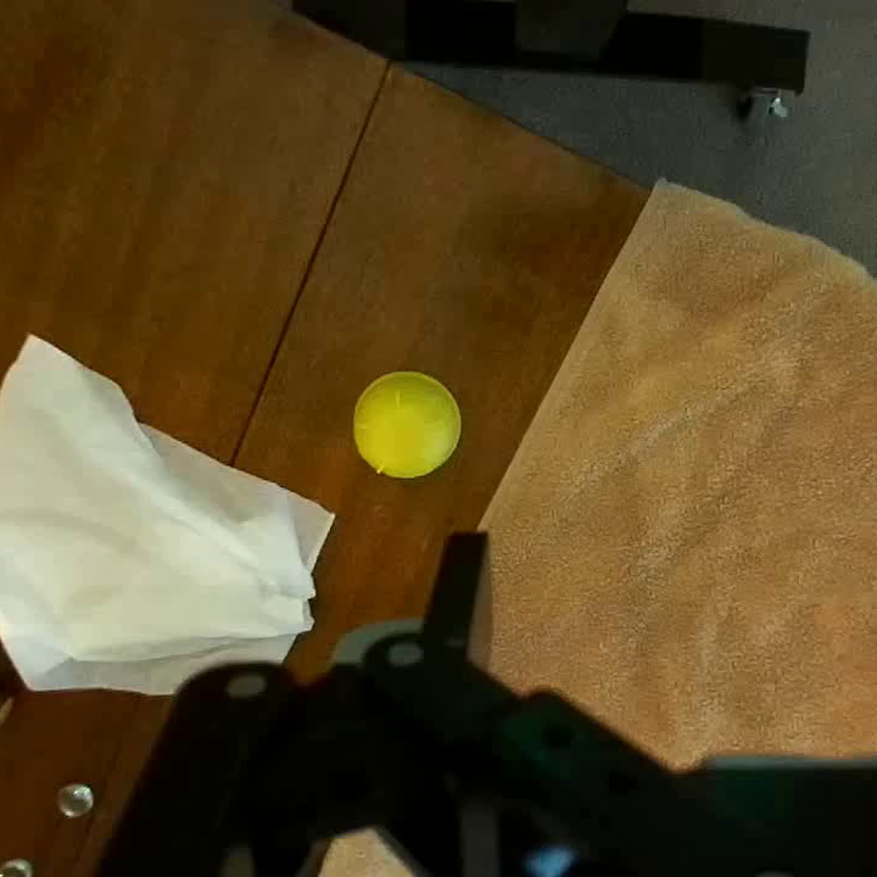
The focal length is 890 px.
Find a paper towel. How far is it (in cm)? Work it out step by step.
Location: (146, 549)
Opposite edges: (45, 688), (190, 447)
Size in pixels = √((190 − 45)² + (688 − 447)²) = 281 px
True size ≈ 16.0 cm
Depth = focal length × true size ÷ size in pixels = 890 × 16.0 ÷ 281 = 50.7 cm
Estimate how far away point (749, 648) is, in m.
0.545
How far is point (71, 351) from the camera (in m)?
0.485
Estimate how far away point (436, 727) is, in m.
0.100
